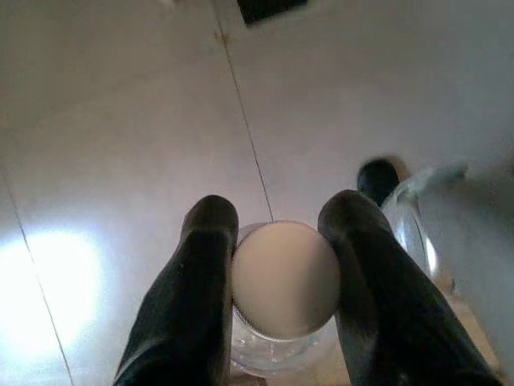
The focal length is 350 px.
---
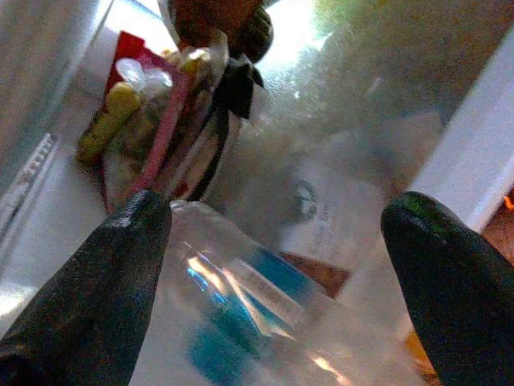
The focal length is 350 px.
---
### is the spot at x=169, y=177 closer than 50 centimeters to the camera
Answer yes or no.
yes

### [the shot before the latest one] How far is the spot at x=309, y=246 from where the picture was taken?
roughly 8.2 centimeters

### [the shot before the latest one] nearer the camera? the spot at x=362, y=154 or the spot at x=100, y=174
the spot at x=362, y=154

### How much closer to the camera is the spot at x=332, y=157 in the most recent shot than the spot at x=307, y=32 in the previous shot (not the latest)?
35.5 centimeters

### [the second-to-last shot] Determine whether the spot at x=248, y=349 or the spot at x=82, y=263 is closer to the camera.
the spot at x=248, y=349

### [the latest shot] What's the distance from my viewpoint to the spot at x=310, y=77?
roughly 33.3 centimeters

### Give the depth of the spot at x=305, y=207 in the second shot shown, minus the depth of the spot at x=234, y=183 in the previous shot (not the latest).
-42.7 centimeters

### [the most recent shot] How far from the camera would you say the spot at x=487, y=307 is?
roughly 6.3 centimeters

